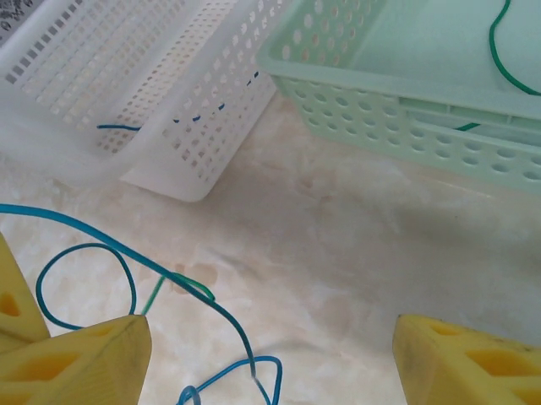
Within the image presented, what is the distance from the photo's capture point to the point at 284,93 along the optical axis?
0.220 metres

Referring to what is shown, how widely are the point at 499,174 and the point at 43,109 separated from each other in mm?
387

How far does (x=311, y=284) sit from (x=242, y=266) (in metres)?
0.052

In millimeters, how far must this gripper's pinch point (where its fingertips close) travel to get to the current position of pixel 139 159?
117

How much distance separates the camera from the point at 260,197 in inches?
10.08

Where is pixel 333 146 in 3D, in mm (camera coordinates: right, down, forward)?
(48, -45, 252)

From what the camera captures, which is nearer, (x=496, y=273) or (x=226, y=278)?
(x=496, y=273)

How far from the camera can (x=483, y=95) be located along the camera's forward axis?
5.31 inches

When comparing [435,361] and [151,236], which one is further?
[151,236]

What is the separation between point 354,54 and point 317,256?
178 millimetres

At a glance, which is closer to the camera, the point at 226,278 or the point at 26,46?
the point at 226,278

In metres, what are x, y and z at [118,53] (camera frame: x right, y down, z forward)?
(-0.166, -0.167, 0.359)

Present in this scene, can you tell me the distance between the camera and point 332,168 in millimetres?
244

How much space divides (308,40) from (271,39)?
36mm

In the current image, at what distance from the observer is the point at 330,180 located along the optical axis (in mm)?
240

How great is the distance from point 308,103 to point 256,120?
0.260 ft

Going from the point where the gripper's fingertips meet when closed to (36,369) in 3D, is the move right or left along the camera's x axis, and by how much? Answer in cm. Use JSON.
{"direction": "left", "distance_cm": 5.1}

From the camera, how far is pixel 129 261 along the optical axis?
0.275m

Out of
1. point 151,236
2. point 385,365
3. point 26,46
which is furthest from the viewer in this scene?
point 26,46

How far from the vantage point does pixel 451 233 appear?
0.194 metres

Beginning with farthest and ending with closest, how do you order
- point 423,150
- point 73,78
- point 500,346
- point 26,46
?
point 73,78, point 26,46, point 423,150, point 500,346

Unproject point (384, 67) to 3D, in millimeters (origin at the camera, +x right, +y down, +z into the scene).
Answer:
(91, -112, 266)

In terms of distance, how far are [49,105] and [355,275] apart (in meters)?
0.331

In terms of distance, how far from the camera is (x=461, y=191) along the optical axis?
20.3 centimetres

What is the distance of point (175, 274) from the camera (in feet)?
0.822

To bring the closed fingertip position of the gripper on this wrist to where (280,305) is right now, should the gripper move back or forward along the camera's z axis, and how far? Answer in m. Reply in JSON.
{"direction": "forward", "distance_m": 0.119}

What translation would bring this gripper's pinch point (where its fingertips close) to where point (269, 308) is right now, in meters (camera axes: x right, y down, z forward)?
(-0.002, 0.031, 0.120)
